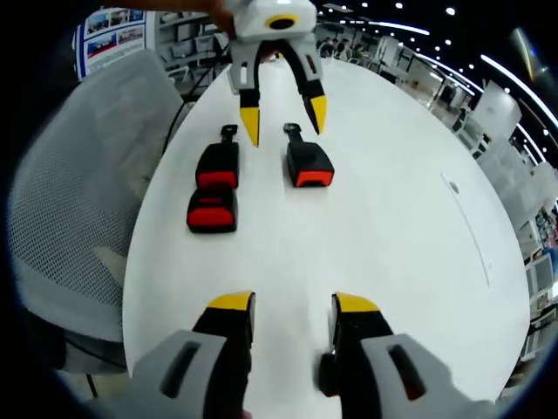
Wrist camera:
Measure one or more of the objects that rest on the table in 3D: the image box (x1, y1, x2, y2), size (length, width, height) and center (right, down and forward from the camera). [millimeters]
black seat belt buckle: [187, 188, 237, 234]; [48, 40, 31]; [-64, 4, 176] mm

